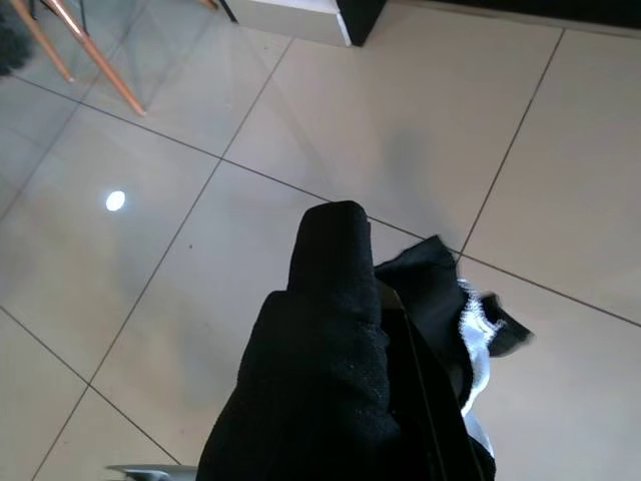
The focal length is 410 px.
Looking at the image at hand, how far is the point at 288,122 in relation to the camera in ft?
3.106

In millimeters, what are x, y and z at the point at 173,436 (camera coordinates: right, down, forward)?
(-289, 400, 809)

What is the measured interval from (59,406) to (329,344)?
1082 millimetres

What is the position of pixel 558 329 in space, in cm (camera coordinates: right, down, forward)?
(37.7, 14.8, 64.2)

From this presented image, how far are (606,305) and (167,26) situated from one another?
4.145 ft

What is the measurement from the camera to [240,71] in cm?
104.3

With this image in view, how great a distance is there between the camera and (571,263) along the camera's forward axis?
2.192 ft

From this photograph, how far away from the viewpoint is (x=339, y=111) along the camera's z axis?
35.96 inches

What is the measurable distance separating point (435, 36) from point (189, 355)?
2.845 ft

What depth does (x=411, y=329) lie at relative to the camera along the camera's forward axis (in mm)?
87

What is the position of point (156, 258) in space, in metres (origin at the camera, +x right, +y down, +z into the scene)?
(-0.378, 0.053, 0.947)

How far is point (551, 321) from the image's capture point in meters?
0.649

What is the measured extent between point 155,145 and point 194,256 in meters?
0.342

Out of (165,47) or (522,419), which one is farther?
(165,47)

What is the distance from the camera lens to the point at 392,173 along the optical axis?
827 mm

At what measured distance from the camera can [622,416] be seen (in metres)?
0.583

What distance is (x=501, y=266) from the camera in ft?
2.300

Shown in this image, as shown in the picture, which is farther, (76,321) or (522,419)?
(76,321)

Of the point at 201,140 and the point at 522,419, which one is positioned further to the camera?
the point at 201,140

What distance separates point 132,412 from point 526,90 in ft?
3.370

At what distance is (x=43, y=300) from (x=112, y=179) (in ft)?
1.124
